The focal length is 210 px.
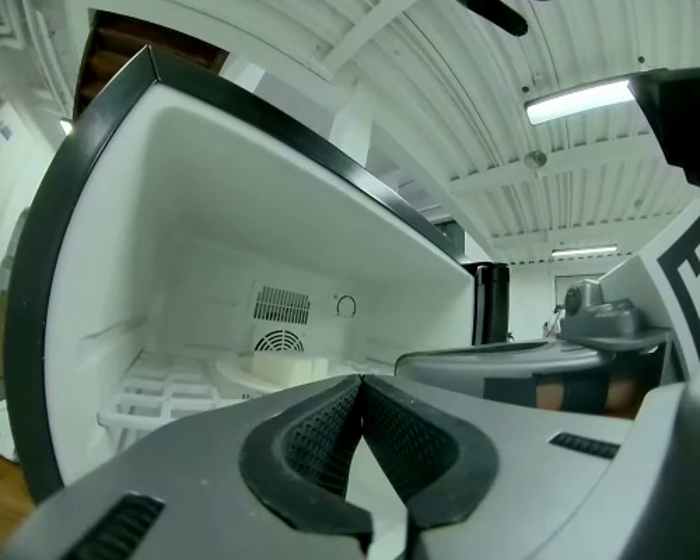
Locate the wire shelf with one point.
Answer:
(151, 401)

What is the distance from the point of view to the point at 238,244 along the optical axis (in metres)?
0.257

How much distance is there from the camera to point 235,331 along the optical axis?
27.3 cm

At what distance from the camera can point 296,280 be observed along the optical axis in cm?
33.9

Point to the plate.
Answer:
(235, 367)

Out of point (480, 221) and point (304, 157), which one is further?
point (480, 221)

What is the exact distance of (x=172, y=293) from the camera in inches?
8.69

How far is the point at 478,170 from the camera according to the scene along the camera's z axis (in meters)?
2.747

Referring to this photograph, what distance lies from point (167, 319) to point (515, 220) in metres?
5.098

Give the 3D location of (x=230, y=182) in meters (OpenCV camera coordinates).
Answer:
(-0.084, -0.067, 0.129)

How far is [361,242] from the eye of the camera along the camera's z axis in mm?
220

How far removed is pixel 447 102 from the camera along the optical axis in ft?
6.109

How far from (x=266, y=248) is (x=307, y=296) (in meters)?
0.115

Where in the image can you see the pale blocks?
(286, 367)

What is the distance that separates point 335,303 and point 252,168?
0.977 ft

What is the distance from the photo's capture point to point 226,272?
26.7 centimetres

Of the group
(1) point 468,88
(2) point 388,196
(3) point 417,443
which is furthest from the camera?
(1) point 468,88

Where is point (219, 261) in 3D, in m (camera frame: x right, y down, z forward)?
(-0.175, -0.025, 0.260)

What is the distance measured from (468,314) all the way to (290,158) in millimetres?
313

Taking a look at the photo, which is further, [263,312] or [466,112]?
[466,112]
